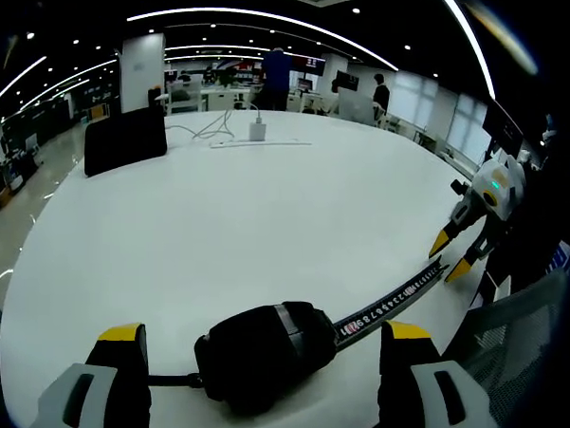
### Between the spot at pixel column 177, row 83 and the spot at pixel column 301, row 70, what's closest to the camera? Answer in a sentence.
Looking at the spot at pixel column 177, row 83 and the spot at pixel column 301, row 70, the camera sits closer to the spot at pixel column 177, row 83.

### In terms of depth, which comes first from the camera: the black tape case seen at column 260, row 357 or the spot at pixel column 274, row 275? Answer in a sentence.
When the black tape case seen at column 260, row 357 and the spot at pixel column 274, row 275 are compared by distance to the camera, the closer is the black tape case seen at column 260, row 357.

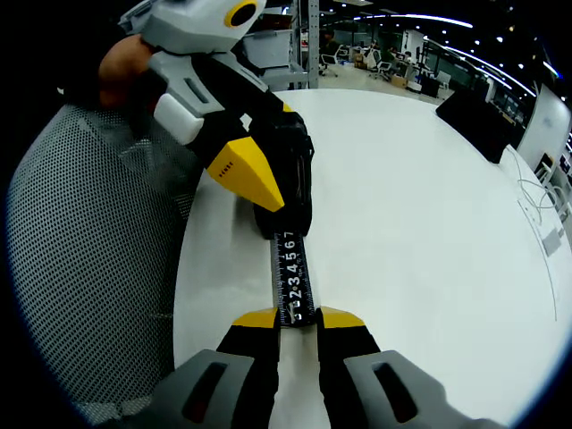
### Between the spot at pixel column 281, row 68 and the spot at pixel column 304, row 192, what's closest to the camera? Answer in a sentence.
Looking at the spot at pixel column 281, row 68 and the spot at pixel column 304, row 192, the camera sits closer to the spot at pixel column 304, row 192.

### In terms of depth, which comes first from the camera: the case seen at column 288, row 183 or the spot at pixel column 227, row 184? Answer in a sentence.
When the case seen at column 288, row 183 and the spot at pixel column 227, row 184 are compared by distance to the camera, the closer is the spot at pixel column 227, row 184.

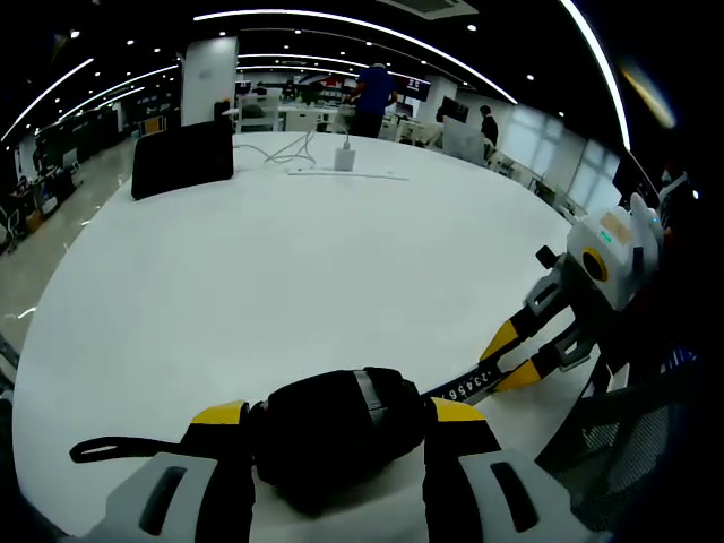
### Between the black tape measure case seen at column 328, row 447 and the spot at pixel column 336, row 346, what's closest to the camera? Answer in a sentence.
Looking at the black tape measure case seen at column 328, row 447 and the spot at pixel column 336, row 346, the camera sits closer to the black tape measure case seen at column 328, row 447.

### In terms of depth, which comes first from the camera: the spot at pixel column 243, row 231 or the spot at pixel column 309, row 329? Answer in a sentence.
When the spot at pixel column 243, row 231 and the spot at pixel column 309, row 329 are compared by distance to the camera, the closer is the spot at pixel column 309, row 329.

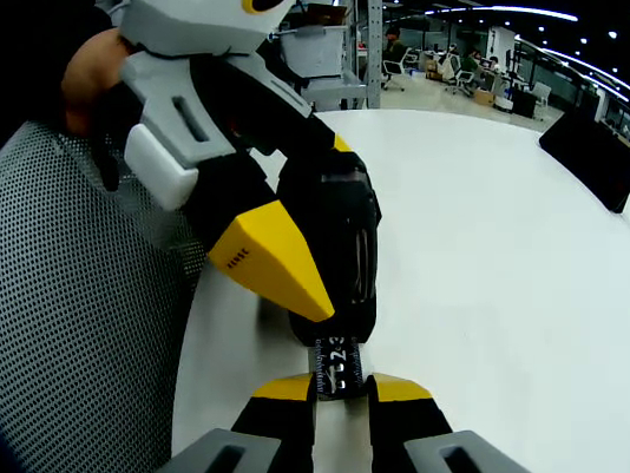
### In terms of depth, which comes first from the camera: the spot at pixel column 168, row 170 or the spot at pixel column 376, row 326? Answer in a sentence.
When the spot at pixel column 168, row 170 and the spot at pixel column 376, row 326 are compared by distance to the camera, the closer is the spot at pixel column 168, row 170.

